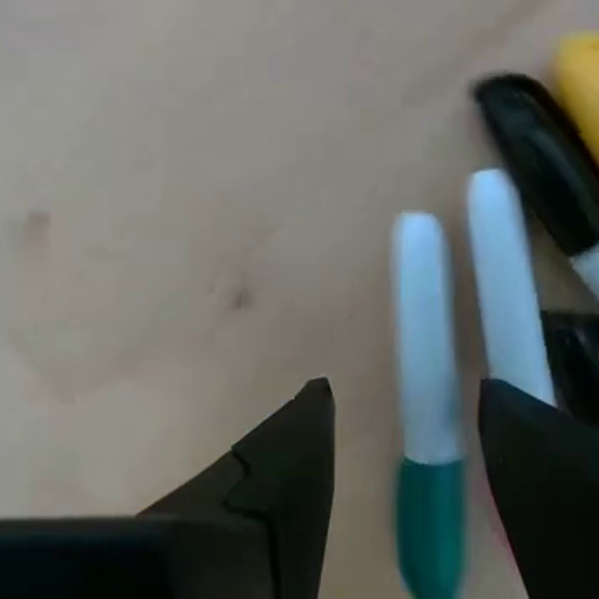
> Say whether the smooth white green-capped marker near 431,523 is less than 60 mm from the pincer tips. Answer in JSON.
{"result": true}
